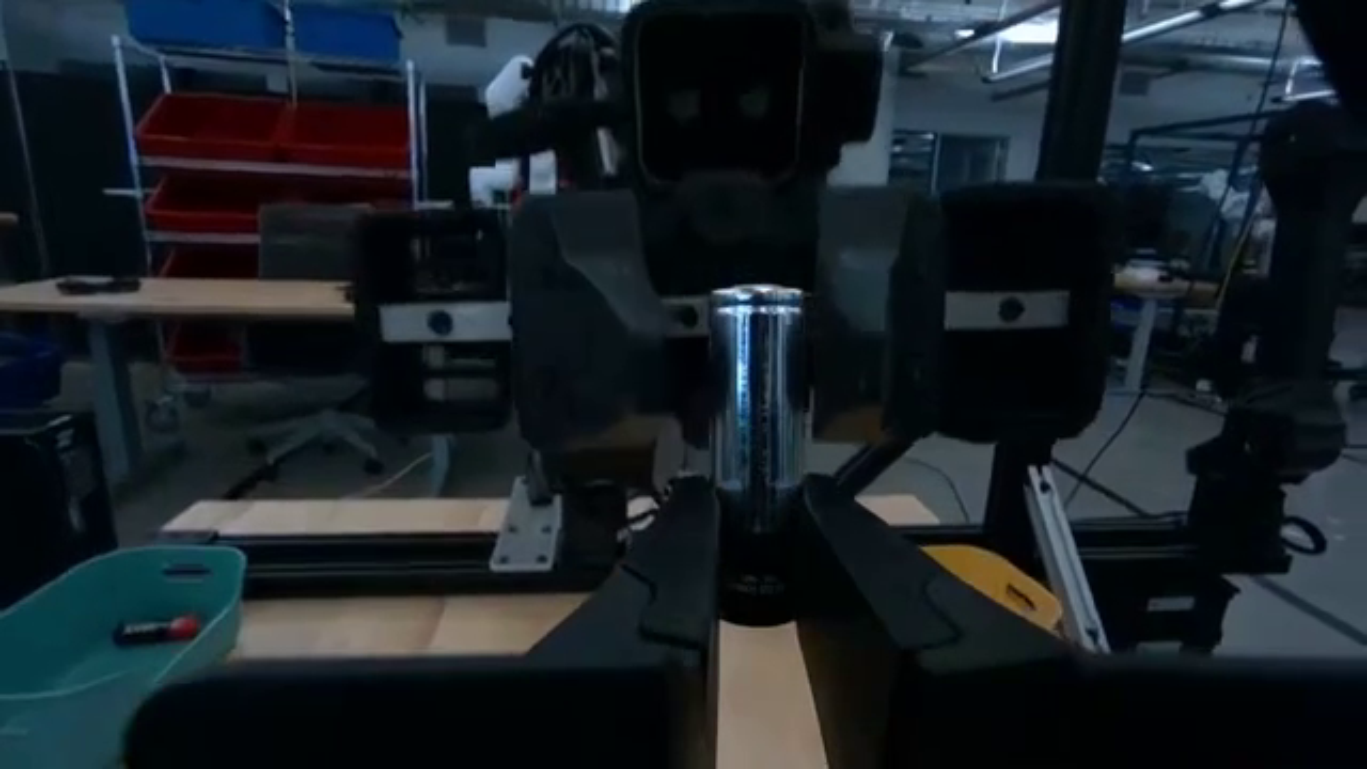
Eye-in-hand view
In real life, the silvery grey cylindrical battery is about 47 millimeters long.
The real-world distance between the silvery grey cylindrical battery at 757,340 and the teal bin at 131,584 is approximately 572 millimeters.
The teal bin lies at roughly 479 millimeters from the camera.
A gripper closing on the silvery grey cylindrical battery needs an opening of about 13 millimeters.
